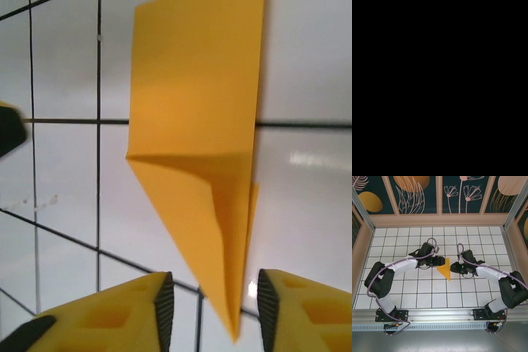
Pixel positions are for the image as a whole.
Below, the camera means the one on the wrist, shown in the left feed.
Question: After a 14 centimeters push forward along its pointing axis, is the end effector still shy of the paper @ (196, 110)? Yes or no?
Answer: no

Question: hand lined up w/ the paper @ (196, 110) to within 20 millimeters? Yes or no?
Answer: no

